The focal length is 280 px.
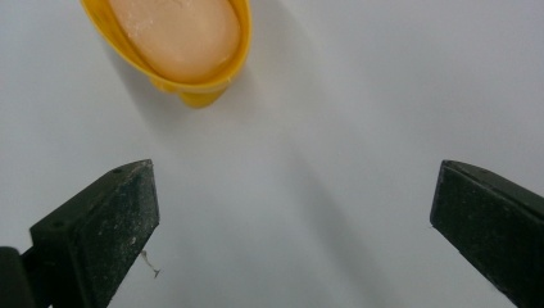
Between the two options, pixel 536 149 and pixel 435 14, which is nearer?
pixel 536 149

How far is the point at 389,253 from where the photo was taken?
6.24 inches

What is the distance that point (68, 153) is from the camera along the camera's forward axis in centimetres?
18.3

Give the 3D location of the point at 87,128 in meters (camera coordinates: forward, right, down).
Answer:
(0.186, -0.123, -0.017)

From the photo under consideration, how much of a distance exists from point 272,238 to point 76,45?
0.638 ft

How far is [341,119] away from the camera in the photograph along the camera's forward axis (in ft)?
0.579

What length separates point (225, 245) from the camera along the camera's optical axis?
0.165 m

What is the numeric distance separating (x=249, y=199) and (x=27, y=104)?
169mm

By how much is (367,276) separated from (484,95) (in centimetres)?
13.4

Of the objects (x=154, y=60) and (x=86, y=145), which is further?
(x=86, y=145)

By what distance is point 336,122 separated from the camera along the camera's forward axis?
0.176 metres

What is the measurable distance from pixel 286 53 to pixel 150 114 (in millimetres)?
100

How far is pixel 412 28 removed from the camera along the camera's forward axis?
0.187 metres

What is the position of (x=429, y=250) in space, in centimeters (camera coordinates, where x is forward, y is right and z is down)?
(15.7, 8.9, 5.5)

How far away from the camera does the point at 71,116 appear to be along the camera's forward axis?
0.618 feet

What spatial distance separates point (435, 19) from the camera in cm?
18.8

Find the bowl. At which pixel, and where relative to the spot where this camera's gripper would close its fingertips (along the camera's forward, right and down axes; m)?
(243,46), offset (0.042, -0.025, -0.066)
